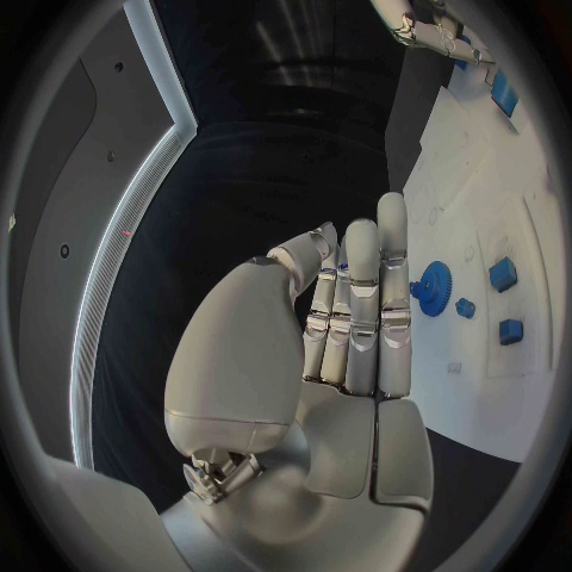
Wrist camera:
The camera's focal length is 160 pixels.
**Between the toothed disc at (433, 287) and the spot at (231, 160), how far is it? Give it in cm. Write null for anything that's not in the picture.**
around 128.0 cm

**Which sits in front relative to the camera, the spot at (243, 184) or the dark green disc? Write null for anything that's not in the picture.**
null

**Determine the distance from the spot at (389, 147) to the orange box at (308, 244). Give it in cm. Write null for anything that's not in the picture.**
null

